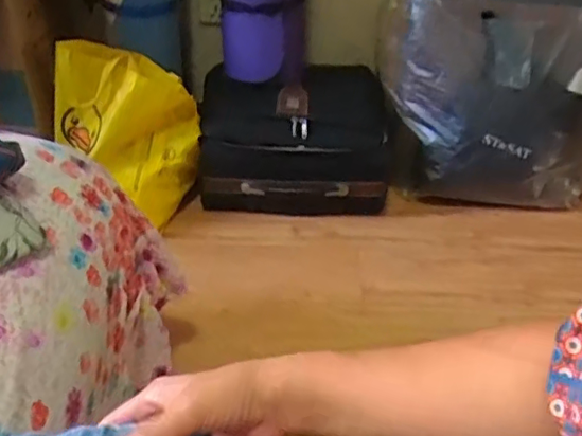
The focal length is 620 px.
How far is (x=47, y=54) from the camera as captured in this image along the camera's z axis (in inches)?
51.73

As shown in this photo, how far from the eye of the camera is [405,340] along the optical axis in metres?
1.190

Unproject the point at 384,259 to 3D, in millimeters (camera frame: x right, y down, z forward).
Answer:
(205, 92, 1362)

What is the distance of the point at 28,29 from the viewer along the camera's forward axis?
1264 mm

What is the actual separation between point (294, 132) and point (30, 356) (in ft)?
3.048

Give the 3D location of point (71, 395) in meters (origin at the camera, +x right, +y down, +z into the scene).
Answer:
(-0.221, 0.179, 0.627)

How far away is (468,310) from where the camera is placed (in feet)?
4.116

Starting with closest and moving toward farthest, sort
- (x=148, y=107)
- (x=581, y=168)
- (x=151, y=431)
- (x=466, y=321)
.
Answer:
(x=151, y=431)
(x=466, y=321)
(x=148, y=107)
(x=581, y=168)

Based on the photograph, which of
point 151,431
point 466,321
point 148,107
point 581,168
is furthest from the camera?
point 581,168

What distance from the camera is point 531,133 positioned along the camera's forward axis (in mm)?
1559

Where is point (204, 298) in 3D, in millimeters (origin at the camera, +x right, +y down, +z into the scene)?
(-169, 158, 1209)

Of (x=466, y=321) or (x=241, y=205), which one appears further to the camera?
(x=241, y=205)

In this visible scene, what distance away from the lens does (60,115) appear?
4.497 feet

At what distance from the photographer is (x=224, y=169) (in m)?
1.404

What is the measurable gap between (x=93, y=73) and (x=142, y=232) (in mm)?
553

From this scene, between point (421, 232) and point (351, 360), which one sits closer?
point (351, 360)

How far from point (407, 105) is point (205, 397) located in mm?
1229

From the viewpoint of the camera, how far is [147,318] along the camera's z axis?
2.860 ft

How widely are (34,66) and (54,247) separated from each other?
2.557 feet

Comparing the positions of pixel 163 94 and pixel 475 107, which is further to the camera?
pixel 475 107

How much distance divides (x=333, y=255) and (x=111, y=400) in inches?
27.46

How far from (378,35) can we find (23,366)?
1143 millimetres

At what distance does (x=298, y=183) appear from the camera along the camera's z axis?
55.01 inches
